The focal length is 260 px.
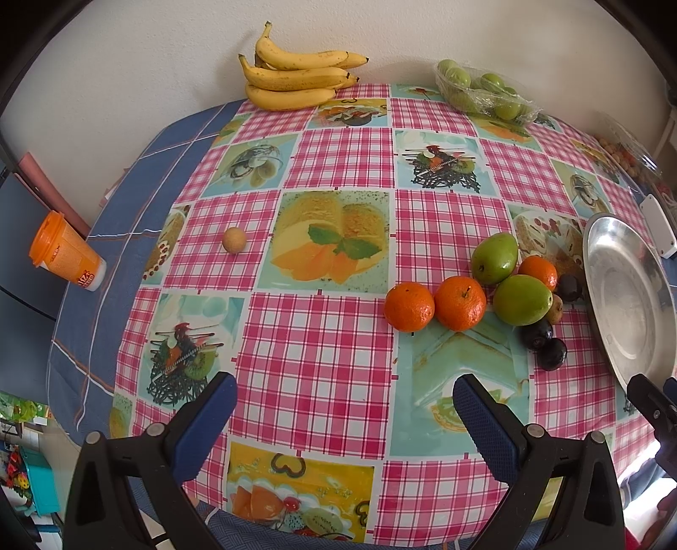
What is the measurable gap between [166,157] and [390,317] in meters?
0.517

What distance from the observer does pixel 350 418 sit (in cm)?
17.4

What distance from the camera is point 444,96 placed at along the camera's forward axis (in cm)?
31.7

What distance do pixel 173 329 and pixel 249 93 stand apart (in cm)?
41.7

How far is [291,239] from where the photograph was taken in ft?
0.796

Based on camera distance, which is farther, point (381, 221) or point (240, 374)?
point (381, 221)

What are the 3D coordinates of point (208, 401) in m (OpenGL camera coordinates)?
(-0.049, -0.037, -0.080)

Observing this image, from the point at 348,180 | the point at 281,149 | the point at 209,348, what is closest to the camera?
the point at 209,348

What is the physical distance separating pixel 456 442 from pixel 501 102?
468mm

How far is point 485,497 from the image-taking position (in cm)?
13.2

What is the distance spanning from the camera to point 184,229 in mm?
271

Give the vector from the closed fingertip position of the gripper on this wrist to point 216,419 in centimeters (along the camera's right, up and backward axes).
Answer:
(-4.8, -1.2, 4.7)

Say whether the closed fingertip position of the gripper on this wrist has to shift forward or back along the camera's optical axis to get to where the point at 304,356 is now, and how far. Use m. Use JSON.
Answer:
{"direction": "forward", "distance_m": 0.066}

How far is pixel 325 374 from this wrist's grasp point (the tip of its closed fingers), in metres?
0.064

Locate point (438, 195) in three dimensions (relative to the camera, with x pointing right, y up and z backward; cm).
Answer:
(9.9, 10.8, -24.5)

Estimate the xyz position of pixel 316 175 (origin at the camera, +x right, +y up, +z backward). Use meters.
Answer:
(-0.031, 0.141, -0.274)

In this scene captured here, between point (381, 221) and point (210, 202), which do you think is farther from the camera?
point (210, 202)

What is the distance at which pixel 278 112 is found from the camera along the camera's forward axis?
1.193 feet

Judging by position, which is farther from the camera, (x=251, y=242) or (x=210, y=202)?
(x=210, y=202)

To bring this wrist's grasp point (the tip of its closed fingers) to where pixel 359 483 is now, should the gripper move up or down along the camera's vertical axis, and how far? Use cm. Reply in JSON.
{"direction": "down", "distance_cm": 9.9}

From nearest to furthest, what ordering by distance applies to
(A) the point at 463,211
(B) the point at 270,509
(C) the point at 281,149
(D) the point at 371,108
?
(B) the point at 270,509, (A) the point at 463,211, (C) the point at 281,149, (D) the point at 371,108

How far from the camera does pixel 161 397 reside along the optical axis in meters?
0.191

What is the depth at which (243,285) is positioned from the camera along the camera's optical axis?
228 mm

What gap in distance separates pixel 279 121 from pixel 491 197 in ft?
1.115

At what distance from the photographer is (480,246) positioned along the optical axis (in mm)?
188

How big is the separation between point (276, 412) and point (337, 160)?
0.275m

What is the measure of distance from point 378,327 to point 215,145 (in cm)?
39.4
